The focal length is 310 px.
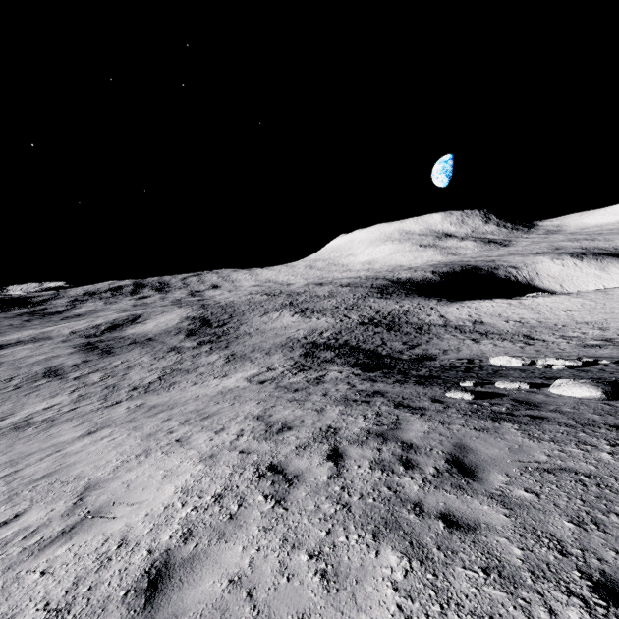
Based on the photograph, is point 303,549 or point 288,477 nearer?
point 303,549

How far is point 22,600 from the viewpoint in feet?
10.9

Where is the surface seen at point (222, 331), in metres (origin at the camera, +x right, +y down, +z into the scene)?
(-13.79, 3.62, 49.79)

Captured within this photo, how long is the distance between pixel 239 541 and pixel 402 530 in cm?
180

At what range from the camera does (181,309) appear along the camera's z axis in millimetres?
76839

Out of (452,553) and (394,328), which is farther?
(394,328)

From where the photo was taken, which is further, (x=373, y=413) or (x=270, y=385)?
(x=270, y=385)

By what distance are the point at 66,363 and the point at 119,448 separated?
3488 cm

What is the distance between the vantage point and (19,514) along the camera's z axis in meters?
5.67

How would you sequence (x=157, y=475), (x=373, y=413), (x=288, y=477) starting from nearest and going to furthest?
1. (x=288, y=477)
2. (x=157, y=475)
3. (x=373, y=413)

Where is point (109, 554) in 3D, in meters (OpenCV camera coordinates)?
(-2.42, 2.97, 3.78)

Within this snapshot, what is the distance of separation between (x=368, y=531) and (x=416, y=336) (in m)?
33.2

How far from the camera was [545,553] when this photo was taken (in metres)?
2.75

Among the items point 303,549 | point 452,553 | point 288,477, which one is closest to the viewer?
point 452,553

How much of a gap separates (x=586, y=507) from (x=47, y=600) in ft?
18.6

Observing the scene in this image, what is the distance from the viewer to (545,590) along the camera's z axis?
2.40 metres

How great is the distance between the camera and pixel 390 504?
3761mm

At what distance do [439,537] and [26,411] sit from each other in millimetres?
25434

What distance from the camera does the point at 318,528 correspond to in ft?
11.5

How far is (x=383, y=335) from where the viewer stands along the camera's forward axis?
36.1 metres

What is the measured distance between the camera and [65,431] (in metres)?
13.0

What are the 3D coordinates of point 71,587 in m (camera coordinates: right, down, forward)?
(-2.56, 2.99, 3.36)

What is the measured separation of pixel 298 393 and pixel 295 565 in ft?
31.4
